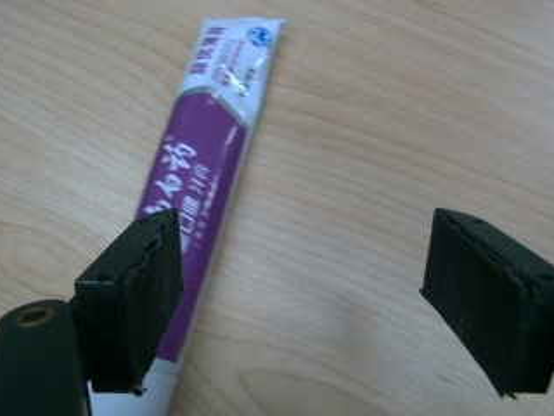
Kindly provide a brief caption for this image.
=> Purple and white tube beside gripper jaws
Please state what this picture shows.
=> The picture shows a purple and white tube with printed lettering lying on a light wood-grain surface, with the black jaws of a gripper visible at the edges.
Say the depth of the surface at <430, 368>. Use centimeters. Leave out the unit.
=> 14
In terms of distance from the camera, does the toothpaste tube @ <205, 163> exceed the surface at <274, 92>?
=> no
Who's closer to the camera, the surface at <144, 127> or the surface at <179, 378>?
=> surface at <179, 378>
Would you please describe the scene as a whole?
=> A purple and white tube printed with Chinese characters lies at an angle on a surface with a pale wood grain. Two black gripper jaws extend into view from the left and right, with the left one partly covering the tube. The rest of the surface is bare.
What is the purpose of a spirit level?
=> A spirit level is used to check whether a surface is perfectly horizontal or vertical.
